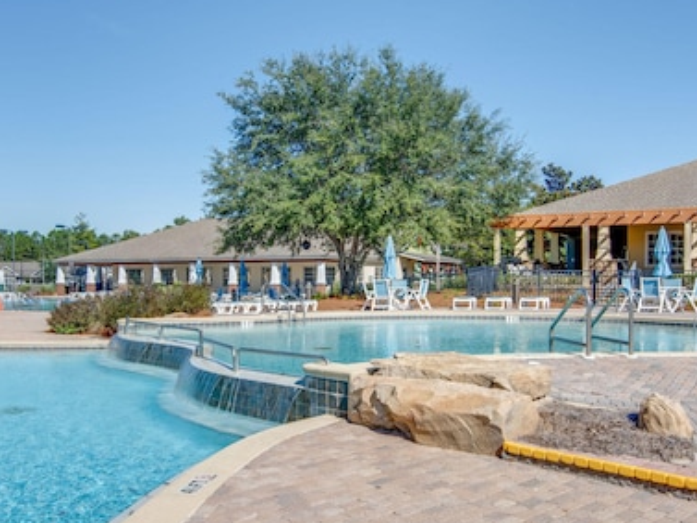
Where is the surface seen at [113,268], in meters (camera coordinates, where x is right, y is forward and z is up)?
(-16.41, 49.17, -0.51)

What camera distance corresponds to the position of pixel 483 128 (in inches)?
1247

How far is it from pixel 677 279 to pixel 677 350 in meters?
11.6

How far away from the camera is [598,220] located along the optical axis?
28323 millimetres

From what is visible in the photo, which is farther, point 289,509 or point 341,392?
point 341,392

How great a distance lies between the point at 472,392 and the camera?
5501 mm

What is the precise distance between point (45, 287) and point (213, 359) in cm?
3879

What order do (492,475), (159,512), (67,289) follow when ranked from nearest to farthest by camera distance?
(159,512), (492,475), (67,289)

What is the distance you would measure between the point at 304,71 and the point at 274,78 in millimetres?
1272

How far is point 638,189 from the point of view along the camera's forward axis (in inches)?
1218

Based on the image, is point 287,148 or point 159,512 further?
point 287,148

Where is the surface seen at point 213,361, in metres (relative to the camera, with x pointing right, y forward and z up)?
(-1.91, 10.04, -1.41)

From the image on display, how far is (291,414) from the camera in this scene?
24.0 ft

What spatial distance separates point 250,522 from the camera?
3.75 meters

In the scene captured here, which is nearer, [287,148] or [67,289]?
[287,148]

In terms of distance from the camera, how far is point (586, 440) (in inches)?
209

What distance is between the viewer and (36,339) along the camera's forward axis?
1539cm

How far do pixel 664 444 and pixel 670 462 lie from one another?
315 millimetres

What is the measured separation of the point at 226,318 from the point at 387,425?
40.7 feet

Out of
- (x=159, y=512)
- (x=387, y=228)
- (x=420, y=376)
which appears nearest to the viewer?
(x=159, y=512)

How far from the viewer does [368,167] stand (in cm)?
2718

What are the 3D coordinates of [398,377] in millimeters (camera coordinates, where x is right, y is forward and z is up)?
(422, 6217, -1002)

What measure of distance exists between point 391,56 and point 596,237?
12.6m
